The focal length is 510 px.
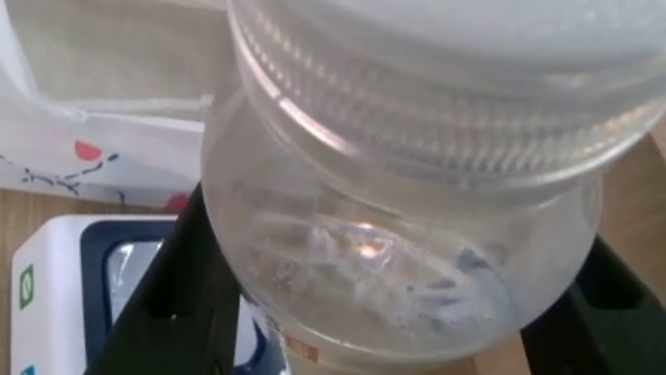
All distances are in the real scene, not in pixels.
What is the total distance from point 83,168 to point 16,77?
9.0 cm

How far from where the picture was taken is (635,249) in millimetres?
369

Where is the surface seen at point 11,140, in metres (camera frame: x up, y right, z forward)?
(0.021, -0.145, 0.227)

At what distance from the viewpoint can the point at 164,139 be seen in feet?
0.750

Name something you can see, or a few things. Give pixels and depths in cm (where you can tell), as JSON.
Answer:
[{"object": "bottle", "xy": [448, 173]}, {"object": "scanner", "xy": [75, 329], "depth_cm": 20.4}]

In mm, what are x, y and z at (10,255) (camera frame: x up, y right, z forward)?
(-35, -163, 253)

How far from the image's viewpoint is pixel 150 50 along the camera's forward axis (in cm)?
37.7

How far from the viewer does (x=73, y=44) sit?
0.341 metres

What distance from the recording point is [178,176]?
0.274m

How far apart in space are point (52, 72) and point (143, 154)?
0.133 meters

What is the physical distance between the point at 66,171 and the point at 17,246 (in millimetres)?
46

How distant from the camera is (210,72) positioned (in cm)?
40.8

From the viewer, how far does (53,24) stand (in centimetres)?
33.6

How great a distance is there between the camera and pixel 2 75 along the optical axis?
0.583 feet
